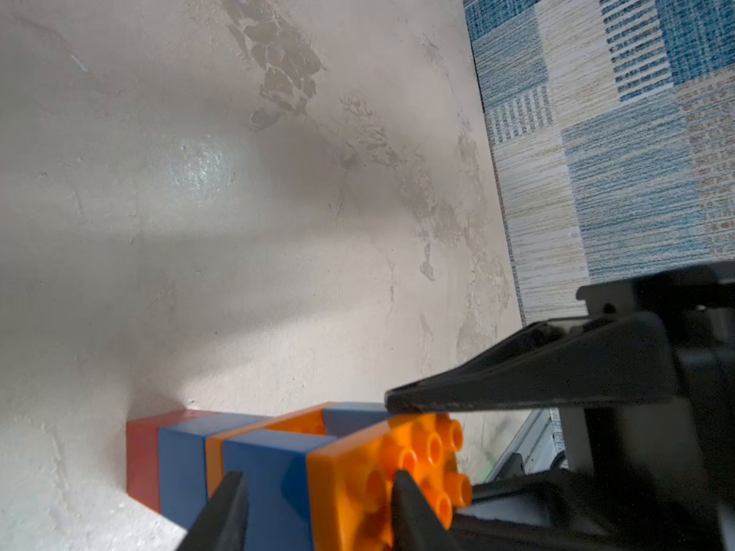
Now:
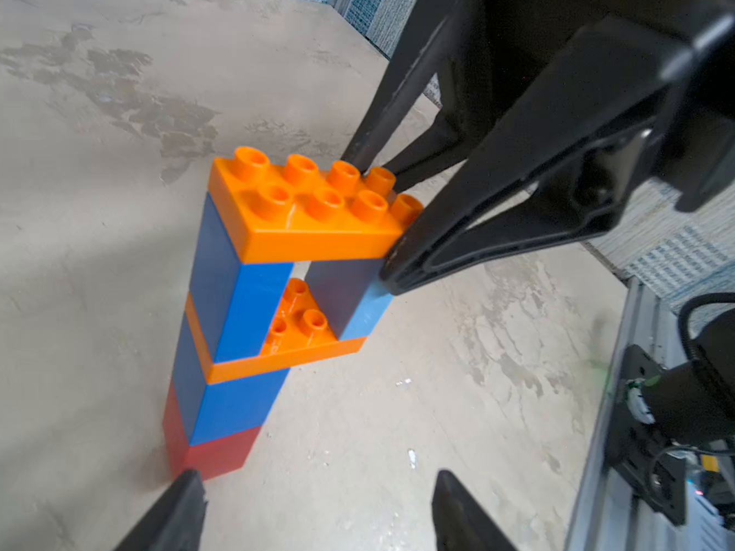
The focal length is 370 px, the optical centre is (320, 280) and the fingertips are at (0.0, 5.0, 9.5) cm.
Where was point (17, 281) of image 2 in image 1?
[86, 177]
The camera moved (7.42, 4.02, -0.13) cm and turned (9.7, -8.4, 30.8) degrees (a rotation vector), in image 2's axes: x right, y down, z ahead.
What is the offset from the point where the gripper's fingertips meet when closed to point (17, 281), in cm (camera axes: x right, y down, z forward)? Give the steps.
Same point in image 1: (86, 177)
Lens distortion: small
Corrected for the turn = (86, 177) rotated by (-9.7, 8.4, -30.8) degrees = (153, 353)
Parallax in x = 153 − 17 = 136 px
Pixels from centre = 153 − 320 = -167 px
Depth = (focal length × move right − pixels from centre × move ahead) ÷ parallax = (370 × 7.42 − (-167) × (-0.13)) ÷ 136 = (2745.4 − 21.71) ÷ 136 = 2723.69 ÷ 136 = 20.0 cm
Right of the camera = (x − centre x) × depth ÷ focal length = (17 − 320) × 20.0 ÷ 370 = -16.4 cm
Down from the camera = (y − centre y) × depth ÷ focal length = (281 − 280) × 20.0 ÷ 370 = 0.1 cm
Offset = (right, down, depth) − fingertips = (-16.4, 0.1, 20.0) − (0.0, 5.0, 9.5) = (-16.4, -4.9, 10.5) cm
Would the fingertips close on that exact spot? no
